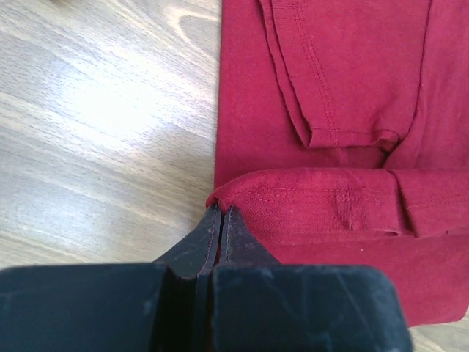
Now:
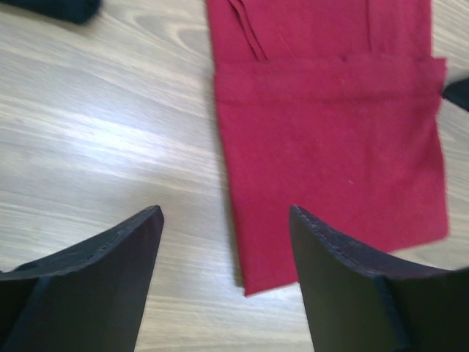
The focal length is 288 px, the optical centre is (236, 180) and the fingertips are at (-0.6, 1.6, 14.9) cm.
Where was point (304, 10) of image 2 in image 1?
[347, 21]
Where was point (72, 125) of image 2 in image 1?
[21, 117]
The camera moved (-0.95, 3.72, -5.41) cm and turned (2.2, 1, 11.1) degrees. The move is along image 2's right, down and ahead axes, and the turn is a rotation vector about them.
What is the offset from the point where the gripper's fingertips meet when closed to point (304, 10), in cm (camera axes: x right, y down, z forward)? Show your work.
Match in image 1: (347, 21)
Lens distortion: small
Corrected for the turn = (347, 21) rotated by (-2.2, -1, -11.1) degrees = (308, 19)
Disparity in y = 19 - 10 = 9 px, too small to triangulate
Depth by eye ≈ 27.6 cm
Right of the camera ≈ 6.6 cm
Down from the camera ≈ -16.5 cm
From the fingertips = (right, down, depth) - fingertips = (6.6, -16.5, 27.6) - (-0.6, 1.6, 14.9) = (7.2, -18.1, 12.7) cm
Between the fingers? no
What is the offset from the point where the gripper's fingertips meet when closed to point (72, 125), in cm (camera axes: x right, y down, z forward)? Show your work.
Match in image 1: (21, 117)
Lens distortion: small
Corrected for the turn = (21, 117) rotated by (-2.2, -1, -11.1) degrees = (7, 171)
Disparity in x = 7 - 72 = -65 px
Pixels from centre = 7 - 236 = -229 px
Depth = (focal length · move right - pixels from centre · move ahead) / disparity = (288 · (-0.95) - (-229) · (-5.41)) / (-65) = (-273.6 - 1238.89) / (-65) = -1512.49 / (-65) = 23.3 cm
Right of the camera = (x - centre x) · depth / focal length = (72 - 236) · 23.3 / 288 = -13.3 cm
Down from the camera = (y - centre y) · depth / focal length = (125 - 180) · 23.3 / 288 = -4.4 cm
From the fingertips = (right, down, depth) - fingertips = (-13.3, -4.4, 23.3) - (-0.6, 1.6, 14.9) = (-12.7, -6.0, 8.4) cm
Between the fingers? no
